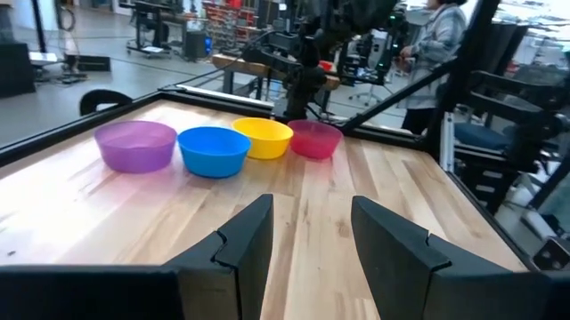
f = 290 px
### How big is the sideways gap from the hand to the purple bowl at x=127, y=158, and which way? I need it in inches. Leave out the unit. Positive means right.
-9.7

### Before grasping the yellow bowl at x=265, y=147, should you move the gripper right?
No.

### Tool tip moves 8 inches along its heading. Still short of the purple bowl at x=127, y=158 afterwards?
Yes.

